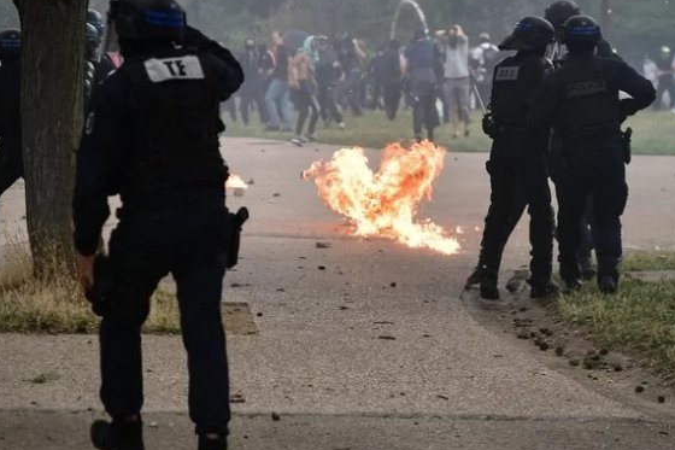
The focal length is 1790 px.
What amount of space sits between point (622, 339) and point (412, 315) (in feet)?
4.70

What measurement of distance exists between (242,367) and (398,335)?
1.41m

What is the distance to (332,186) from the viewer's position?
16.1 m

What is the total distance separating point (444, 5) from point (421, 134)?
32.4 metres

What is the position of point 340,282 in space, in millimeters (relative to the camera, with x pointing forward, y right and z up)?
(11912, 20, -384)

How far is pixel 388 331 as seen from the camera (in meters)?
9.89

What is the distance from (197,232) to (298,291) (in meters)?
5.13

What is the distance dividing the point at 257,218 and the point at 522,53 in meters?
5.50

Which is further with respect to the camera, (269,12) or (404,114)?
(269,12)

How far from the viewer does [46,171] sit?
10.1 m

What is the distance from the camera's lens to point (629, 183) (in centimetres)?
2163

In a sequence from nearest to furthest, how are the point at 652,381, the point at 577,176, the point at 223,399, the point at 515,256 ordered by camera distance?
the point at 223,399 < the point at 652,381 < the point at 577,176 < the point at 515,256

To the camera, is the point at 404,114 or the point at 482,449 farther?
the point at 404,114

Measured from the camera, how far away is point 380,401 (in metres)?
7.94

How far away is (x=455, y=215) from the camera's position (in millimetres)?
17341

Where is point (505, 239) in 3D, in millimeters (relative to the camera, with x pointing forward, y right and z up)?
(11820, 1108, -95)

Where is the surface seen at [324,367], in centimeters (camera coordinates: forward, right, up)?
(869, -6, -69)

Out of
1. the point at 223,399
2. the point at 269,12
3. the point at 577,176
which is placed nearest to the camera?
the point at 223,399

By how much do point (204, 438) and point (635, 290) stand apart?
5659 millimetres

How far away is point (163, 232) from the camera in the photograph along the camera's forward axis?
20.5 ft

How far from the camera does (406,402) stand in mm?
7944

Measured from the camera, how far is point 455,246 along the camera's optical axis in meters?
14.5
